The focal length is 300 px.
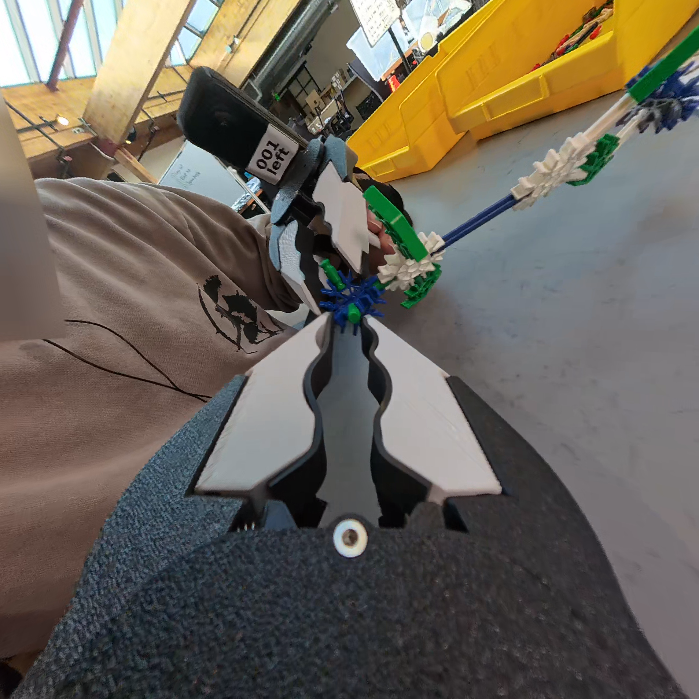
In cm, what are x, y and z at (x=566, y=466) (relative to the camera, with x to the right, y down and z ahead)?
(9.6, 5.2, 13.0)

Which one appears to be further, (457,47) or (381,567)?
(457,47)

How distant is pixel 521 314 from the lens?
0.20m

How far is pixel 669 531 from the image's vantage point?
0.10 m

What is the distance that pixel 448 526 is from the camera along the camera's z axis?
62mm

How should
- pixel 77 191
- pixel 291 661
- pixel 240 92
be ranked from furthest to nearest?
pixel 77 191 → pixel 240 92 → pixel 291 661

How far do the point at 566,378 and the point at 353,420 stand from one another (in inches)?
5.69

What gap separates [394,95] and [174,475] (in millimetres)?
761

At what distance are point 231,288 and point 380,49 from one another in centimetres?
278.6

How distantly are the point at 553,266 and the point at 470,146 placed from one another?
33.8 centimetres

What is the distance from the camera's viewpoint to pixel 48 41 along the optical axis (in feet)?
13.31

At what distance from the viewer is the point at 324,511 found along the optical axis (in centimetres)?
20.0

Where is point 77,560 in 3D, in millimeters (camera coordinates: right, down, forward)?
(-173, 135, 189)

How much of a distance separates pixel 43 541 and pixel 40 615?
0.05m

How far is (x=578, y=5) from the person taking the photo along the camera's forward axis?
42.1 cm

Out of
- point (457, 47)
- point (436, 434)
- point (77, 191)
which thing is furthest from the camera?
point (457, 47)

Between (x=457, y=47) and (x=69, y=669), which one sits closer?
(x=69, y=669)

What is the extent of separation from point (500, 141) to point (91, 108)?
6.49m

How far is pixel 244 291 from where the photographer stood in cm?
45.1

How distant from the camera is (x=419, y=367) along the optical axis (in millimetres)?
100

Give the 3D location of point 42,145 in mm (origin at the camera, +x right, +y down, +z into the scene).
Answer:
(-4080, -2706, 3940)

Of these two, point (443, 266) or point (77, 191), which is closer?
point (443, 266)

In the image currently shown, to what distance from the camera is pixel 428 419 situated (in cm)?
8.1
